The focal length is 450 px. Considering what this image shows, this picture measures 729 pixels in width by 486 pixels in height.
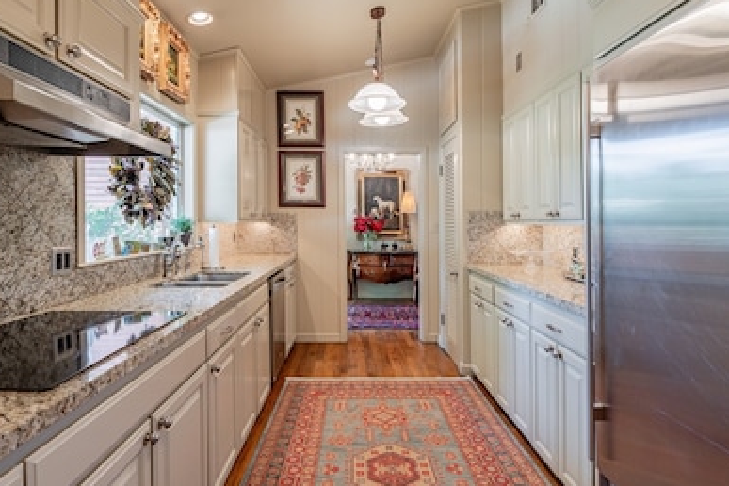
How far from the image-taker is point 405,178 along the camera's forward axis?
7344 mm

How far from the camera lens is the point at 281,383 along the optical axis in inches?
143

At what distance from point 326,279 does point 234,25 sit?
261cm

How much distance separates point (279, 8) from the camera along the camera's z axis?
113 inches

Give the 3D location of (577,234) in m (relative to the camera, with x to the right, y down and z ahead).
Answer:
(1.40, -0.07, 2.96)

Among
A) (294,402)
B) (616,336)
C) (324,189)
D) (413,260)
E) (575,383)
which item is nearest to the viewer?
(616,336)

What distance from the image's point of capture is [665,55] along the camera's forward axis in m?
1.17

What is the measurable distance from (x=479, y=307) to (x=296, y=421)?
151 cm

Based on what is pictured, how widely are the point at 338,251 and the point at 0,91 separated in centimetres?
383

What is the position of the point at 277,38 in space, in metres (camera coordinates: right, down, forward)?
(-0.68, -1.62, 3.35)

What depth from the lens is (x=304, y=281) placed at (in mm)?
4711

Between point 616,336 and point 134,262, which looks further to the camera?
point 134,262

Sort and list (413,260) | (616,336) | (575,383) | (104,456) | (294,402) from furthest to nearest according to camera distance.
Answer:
(413,260) > (294,402) > (575,383) > (616,336) > (104,456)

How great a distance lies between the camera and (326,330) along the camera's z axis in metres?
4.79

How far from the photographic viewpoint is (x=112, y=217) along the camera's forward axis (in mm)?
2426

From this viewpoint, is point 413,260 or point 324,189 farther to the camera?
point 413,260

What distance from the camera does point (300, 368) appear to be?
403 centimetres

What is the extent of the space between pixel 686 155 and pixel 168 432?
1714 millimetres

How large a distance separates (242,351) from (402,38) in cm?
297

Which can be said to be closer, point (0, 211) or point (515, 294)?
point (0, 211)

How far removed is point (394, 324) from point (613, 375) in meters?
4.11

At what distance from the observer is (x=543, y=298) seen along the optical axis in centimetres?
225

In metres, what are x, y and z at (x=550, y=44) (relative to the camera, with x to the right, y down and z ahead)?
(1.11, -1.19, 2.55)
